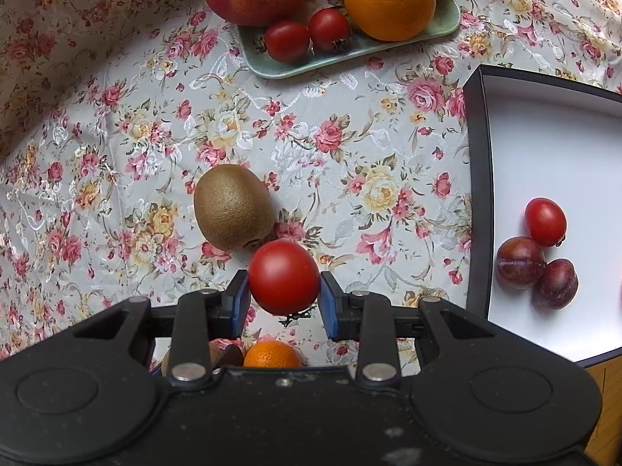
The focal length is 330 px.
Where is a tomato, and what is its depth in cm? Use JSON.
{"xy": [283, 272], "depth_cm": 12.1}
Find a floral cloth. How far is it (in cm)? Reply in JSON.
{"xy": [87, 85], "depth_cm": 28.1}
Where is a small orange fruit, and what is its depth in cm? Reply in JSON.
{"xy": [263, 354], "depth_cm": 19.5}
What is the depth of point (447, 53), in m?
0.21
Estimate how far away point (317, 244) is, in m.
0.22
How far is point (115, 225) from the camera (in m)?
0.25
